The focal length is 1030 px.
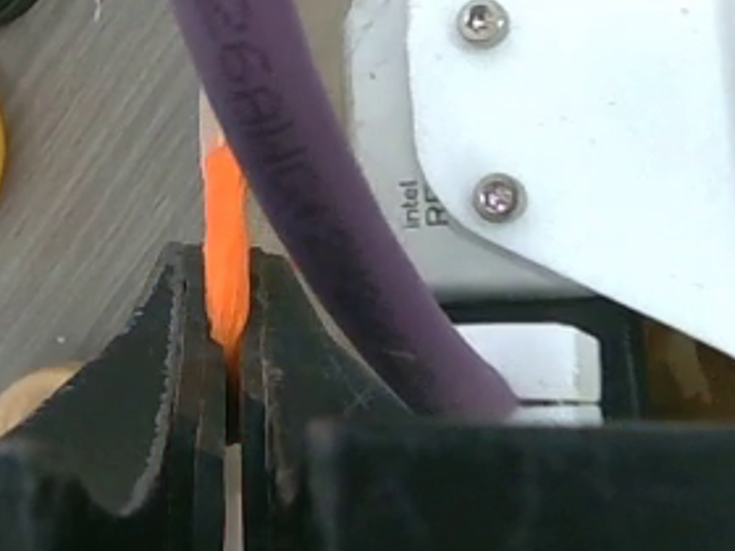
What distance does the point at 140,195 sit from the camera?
1.485 feet

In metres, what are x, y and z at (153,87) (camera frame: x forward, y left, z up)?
(0.448, 0.095, 0.084)

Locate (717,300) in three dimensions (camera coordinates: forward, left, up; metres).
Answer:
(0.124, -0.040, -0.002)

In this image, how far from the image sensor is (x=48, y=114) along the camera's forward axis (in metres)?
0.462

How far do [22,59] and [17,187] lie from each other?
6.1cm

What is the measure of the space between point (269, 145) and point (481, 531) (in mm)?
59

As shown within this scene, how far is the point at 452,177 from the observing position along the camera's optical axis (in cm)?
13.2

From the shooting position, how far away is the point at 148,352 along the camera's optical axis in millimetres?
101

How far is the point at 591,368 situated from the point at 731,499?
0.101 metres

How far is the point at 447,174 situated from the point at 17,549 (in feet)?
0.335

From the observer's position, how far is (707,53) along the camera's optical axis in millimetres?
122

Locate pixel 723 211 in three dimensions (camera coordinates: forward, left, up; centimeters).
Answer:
(12.3, -4.0, 0.8)

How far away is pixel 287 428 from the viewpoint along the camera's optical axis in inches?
3.30

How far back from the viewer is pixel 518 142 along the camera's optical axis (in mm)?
129

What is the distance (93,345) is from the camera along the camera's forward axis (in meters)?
0.464

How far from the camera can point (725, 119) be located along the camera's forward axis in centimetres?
12.2

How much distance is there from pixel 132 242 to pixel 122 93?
0.222ft
